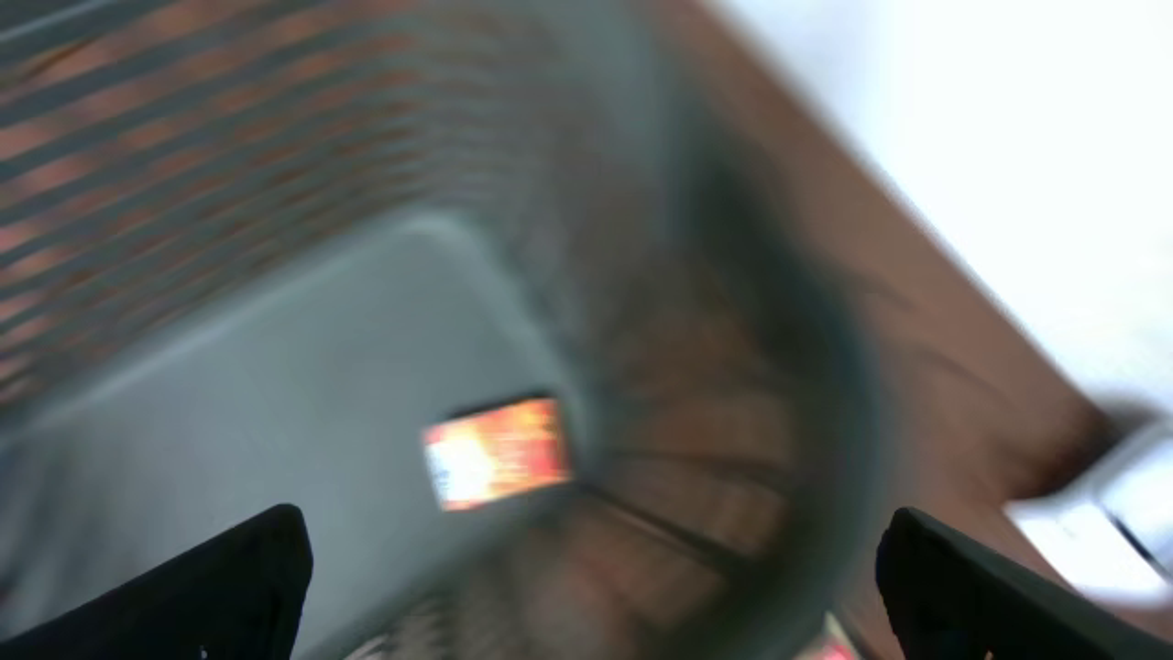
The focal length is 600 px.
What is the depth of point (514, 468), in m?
0.39
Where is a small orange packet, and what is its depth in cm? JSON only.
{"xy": [495, 455], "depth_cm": 38.4}
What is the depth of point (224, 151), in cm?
28.1
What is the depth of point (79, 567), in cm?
34.7
